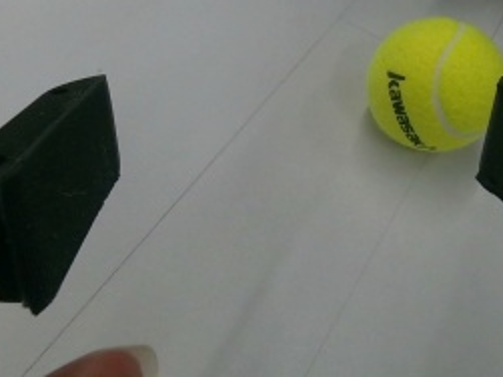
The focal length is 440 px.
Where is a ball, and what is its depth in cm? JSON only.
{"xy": [433, 81], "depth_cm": 19.4}
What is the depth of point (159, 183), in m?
0.219
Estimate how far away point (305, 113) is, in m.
0.249
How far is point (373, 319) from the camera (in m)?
0.190
